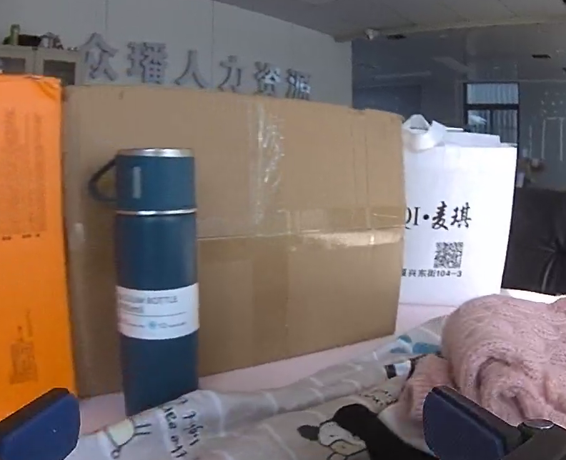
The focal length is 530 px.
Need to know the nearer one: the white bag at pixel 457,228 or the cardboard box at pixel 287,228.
cardboard box
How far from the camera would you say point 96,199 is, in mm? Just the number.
425
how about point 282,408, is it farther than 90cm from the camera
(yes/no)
No
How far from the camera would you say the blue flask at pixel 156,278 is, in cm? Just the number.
39.4
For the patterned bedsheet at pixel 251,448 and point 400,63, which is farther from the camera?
point 400,63
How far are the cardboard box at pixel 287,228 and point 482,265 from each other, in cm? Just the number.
38.6
